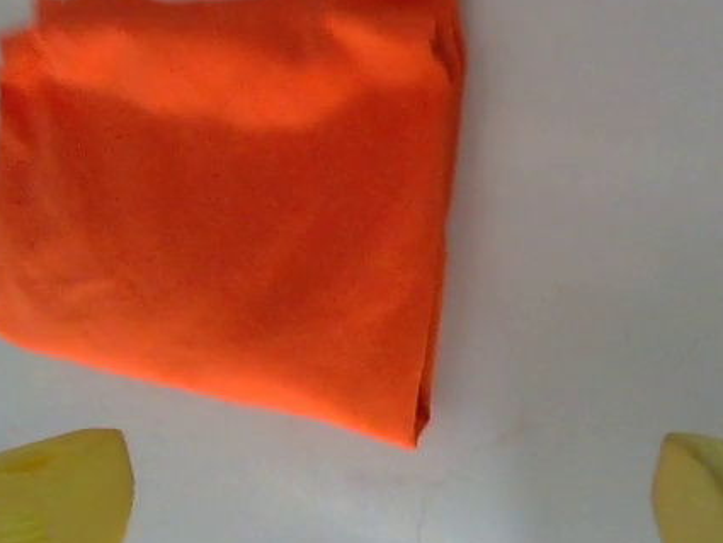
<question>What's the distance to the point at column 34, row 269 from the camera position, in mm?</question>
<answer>Close to 324 millimeters.</answer>
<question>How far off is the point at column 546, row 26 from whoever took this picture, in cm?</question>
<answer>25.7 centimeters or so.</answer>
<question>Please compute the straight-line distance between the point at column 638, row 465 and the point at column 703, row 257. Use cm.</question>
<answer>8.1 centimeters or so.</answer>
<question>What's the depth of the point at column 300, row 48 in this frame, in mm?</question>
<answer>The depth is 271 millimeters.</answer>
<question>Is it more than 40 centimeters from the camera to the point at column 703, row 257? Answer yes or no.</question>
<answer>no</answer>
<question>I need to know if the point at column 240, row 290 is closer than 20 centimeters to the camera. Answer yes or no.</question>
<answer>no</answer>
